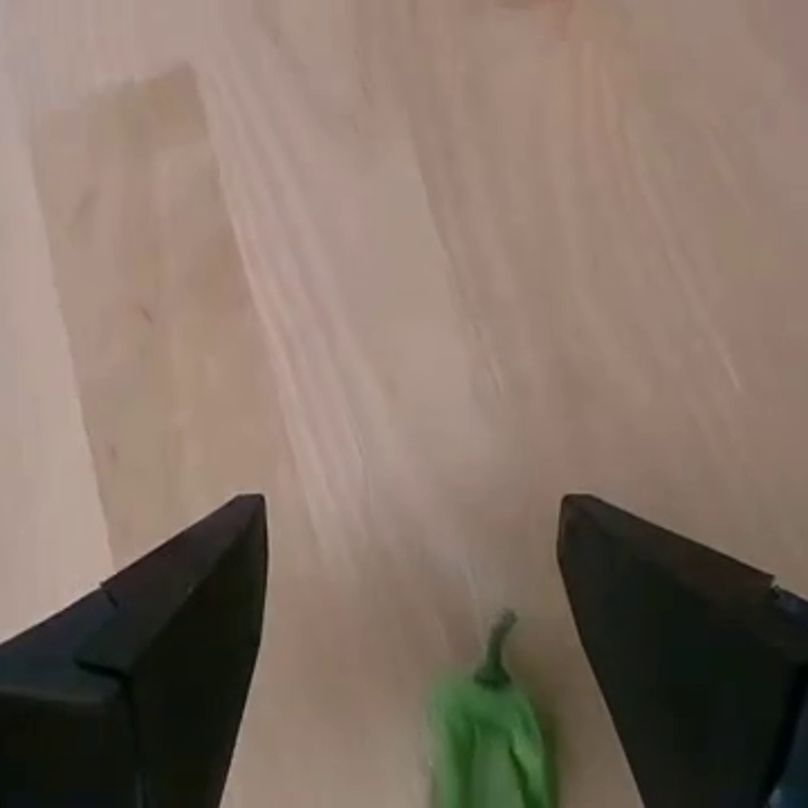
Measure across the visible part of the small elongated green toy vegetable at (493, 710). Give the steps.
Actual size: about 2.1 cm
Opposite edges: (429, 712), (532, 709)
Apparent size = sqrt((532 - 429)^2 + (712 - 709)^2) = 103 px
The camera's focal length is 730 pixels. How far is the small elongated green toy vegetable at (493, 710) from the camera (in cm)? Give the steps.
Distance = focal length * actual size / apparent size = 730 * 2.1 / 103 = 14.9 cm
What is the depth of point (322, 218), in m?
0.170
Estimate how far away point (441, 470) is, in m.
0.155
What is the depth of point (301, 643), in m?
0.154
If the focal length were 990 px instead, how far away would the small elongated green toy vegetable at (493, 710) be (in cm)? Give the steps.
Distance = focal length * actual size / apparent size = 990 * 2.1 / 103 = 20.2 cm
